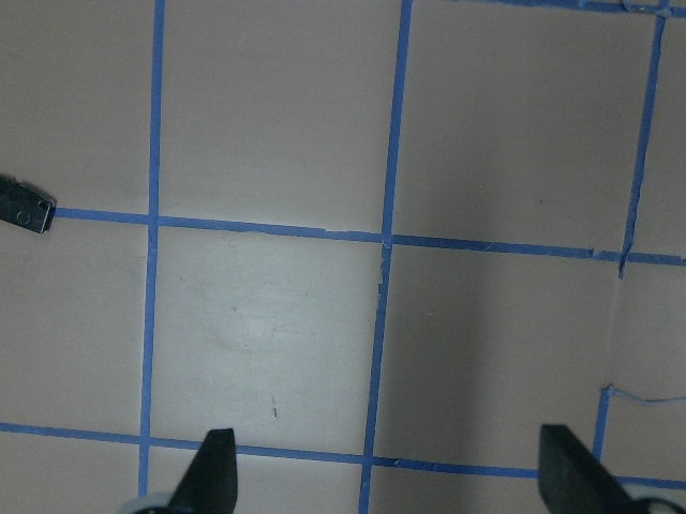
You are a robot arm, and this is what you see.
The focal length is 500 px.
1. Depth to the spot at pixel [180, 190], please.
~506 mm
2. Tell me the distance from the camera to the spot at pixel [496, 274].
~509 mm
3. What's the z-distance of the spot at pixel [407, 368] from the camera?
~522 mm
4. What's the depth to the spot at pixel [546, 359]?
~518 mm
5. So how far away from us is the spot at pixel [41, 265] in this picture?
~518 mm
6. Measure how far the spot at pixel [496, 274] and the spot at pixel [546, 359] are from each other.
~104 mm
